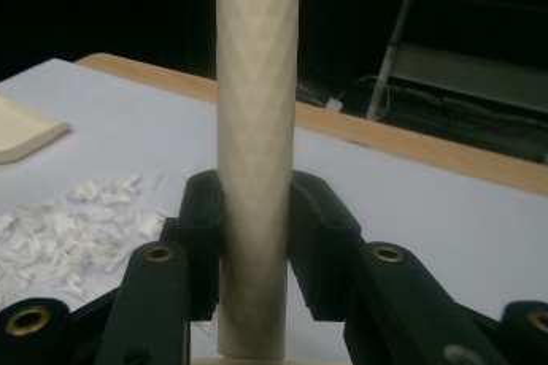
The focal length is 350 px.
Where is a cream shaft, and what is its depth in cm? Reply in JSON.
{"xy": [256, 159], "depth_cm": 9.0}
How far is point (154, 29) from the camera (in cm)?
136.6
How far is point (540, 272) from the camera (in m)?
0.278
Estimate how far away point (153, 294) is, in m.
0.061
